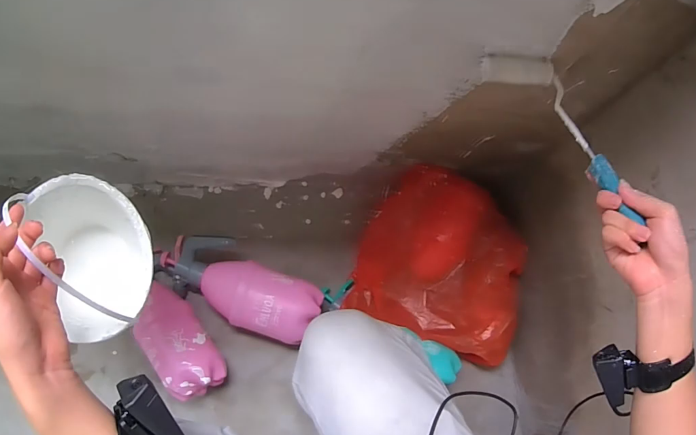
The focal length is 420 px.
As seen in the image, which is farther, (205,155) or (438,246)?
(438,246)

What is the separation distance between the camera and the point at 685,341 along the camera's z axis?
11.99 inches

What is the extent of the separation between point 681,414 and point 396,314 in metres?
0.586

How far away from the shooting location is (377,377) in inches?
20.69

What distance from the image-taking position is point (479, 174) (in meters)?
0.976

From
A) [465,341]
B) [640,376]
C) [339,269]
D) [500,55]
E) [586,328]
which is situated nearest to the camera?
[640,376]

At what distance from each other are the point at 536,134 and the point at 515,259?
262 millimetres

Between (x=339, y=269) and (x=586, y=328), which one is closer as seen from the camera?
(x=586, y=328)

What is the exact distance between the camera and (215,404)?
0.751m

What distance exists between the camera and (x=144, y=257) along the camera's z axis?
1.382 ft

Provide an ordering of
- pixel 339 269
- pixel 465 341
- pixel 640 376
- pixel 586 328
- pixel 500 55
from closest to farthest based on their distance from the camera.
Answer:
pixel 640 376 → pixel 500 55 → pixel 586 328 → pixel 465 341 → pixel 339 269

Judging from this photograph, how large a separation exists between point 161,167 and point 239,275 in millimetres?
265

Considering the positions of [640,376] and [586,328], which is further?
[586,328]

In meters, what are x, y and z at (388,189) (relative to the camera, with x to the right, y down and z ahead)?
(0.092, -0.063, 0.937)

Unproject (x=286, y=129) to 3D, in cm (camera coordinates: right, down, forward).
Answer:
(-10.3, -14.4, 67.7)

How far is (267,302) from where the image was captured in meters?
0.702

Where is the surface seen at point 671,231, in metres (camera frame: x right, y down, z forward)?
(0.292, 0.026, 0.298)

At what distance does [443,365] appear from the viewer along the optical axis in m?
0.728

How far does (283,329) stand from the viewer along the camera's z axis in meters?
0.714

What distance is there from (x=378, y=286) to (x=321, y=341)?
0.881 ft

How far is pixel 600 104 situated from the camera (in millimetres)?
596

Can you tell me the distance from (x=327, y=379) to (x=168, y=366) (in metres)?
0.280

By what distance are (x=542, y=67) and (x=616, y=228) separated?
10.33 inches
